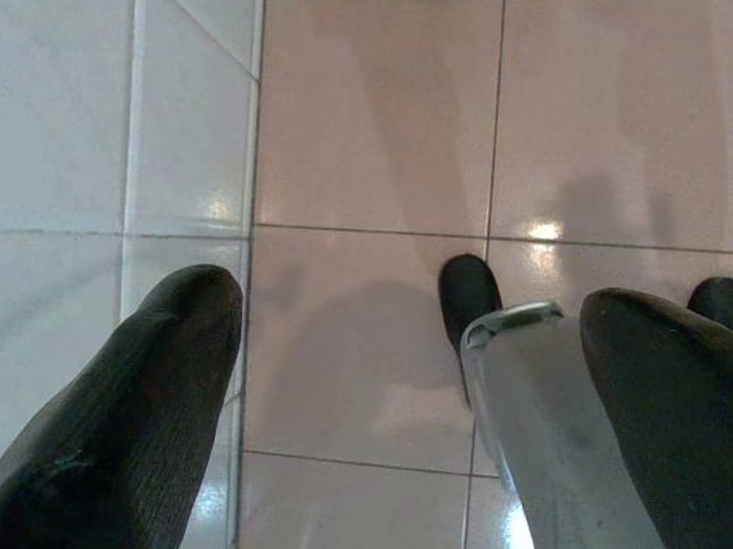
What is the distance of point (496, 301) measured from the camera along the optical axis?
629mm

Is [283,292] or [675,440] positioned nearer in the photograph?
[675,440]

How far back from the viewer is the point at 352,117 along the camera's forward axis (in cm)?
65.6

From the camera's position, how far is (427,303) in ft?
2.150

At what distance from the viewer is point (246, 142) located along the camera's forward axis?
64.6cm

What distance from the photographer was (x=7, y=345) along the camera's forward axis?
32.5 centimetres

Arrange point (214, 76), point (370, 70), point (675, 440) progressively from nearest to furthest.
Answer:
point (675, 440), point (214, 76), point (370, 70)

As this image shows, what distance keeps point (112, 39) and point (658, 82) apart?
0.573 meters

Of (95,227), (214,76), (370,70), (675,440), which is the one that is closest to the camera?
(675,440)

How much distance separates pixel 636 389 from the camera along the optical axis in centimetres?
8.4

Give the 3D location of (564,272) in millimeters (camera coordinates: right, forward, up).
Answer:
(238, 633, 2)

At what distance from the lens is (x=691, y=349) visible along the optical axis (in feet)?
0.236

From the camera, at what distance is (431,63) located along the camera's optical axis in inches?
25.06

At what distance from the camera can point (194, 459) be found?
80mm

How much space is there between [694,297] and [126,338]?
0.687 meters

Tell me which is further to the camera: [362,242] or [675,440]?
[362,242]

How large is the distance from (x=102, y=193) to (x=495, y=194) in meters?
0.429

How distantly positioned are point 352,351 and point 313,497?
200 mm

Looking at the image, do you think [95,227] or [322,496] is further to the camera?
[322,496]

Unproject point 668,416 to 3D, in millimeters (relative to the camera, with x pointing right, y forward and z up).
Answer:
(43, 75, -21)

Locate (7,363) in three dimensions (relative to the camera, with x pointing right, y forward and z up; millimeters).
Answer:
(-217, 326, -54)

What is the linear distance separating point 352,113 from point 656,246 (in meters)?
0.400

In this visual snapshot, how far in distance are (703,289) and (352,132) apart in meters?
0.460
